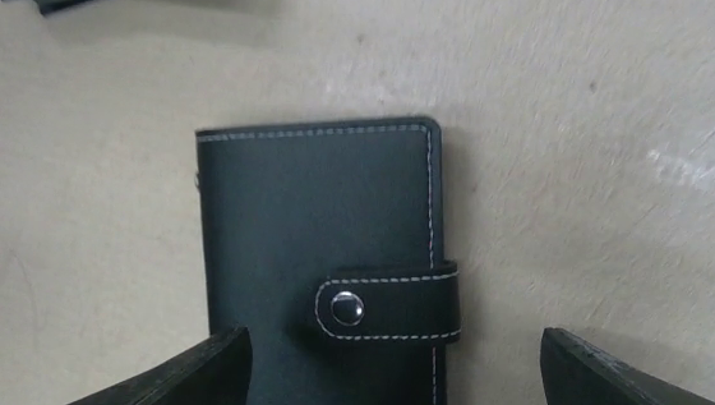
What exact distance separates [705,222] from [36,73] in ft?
0.765

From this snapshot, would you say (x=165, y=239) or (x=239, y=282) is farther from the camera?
(x=165, y=239)

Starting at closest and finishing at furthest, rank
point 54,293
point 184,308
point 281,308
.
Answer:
1. point 281,308
2. point 184,308
3. point 54,293

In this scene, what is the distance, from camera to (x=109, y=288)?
8.42 inches

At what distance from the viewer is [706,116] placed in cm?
13.5

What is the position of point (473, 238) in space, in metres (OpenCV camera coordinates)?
(0.034, 0.011, 0.160)

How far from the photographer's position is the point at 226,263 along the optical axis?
0.173m

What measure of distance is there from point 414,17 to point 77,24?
127mm

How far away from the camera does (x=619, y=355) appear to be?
145 mm

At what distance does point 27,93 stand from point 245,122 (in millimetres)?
97

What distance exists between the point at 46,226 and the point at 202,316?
7.7cm

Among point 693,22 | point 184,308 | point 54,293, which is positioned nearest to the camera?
point 693,22

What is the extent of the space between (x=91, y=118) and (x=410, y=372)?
0.488 feet

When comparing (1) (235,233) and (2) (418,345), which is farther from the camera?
(1) (235,233)

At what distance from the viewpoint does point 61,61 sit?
21.7 centimetres

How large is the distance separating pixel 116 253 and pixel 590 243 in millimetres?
166

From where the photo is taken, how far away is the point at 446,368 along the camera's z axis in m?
0.152

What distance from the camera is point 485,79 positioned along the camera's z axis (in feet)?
0.514

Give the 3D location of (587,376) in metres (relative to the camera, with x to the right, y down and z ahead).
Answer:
(0.045, 0.034, 0.103)

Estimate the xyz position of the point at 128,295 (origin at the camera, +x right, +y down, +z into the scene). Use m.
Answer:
(-0.085, 0.035, 0.210)

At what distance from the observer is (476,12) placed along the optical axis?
157mm

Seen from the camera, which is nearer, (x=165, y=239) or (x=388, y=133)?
(x=388, y=133)

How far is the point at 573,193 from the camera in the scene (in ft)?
0.487
